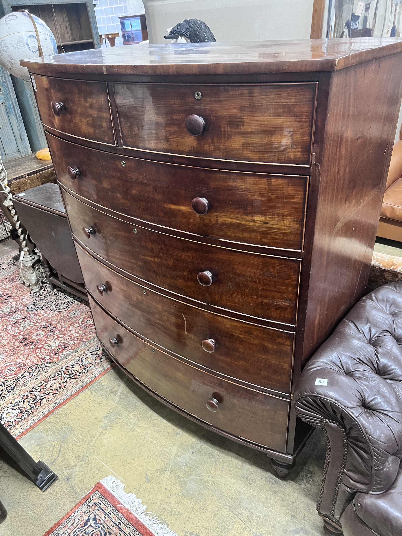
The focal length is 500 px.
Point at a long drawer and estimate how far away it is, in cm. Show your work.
Pixel: (181, 190)
Edge pixels: (55, 167), (304, 220)
Apparent size = √((304 − 55)² + (220 − 167)²) = 255 px
Actual size ≈ 88.3 cm
Distance = focal length × actual size / apparent size = 500 × 88.3 / 255 = 173.1 cm
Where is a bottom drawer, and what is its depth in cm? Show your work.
Pixel: (198, 388)
Edge pixels: (95, 326), (284, 437)
Apparent size = √((284 − 95)² + (437 − 326)²) = 219 px
Actual size ≈ 94.8 cm
Distance = focal length × actual size / apparent size = 500 × 94.8 / 219 = 216.4 cm
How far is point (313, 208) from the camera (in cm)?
157.7
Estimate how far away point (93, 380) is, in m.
2.763
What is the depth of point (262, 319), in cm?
180.9
